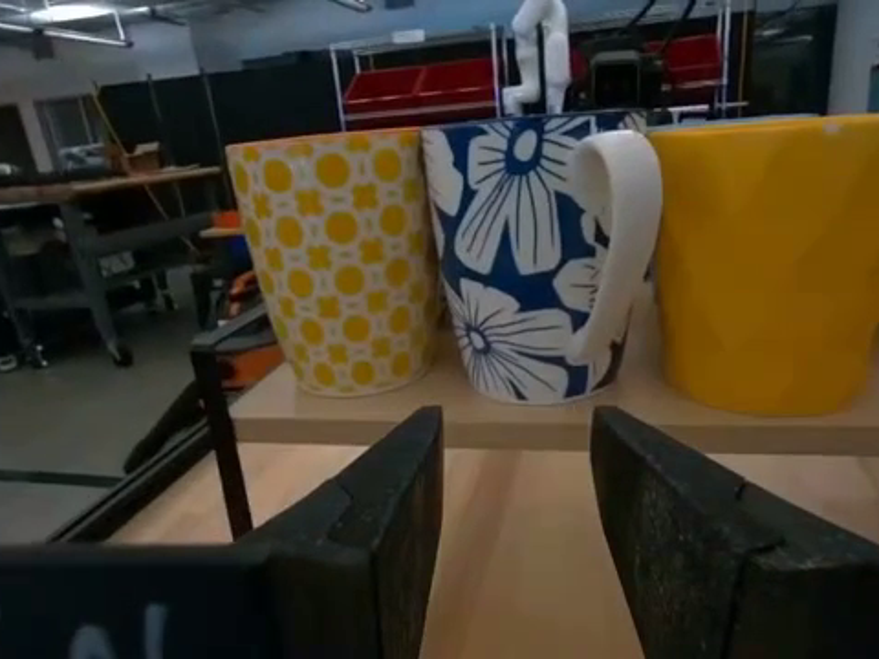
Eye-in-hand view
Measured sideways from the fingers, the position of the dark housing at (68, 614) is 3.4 cm left.
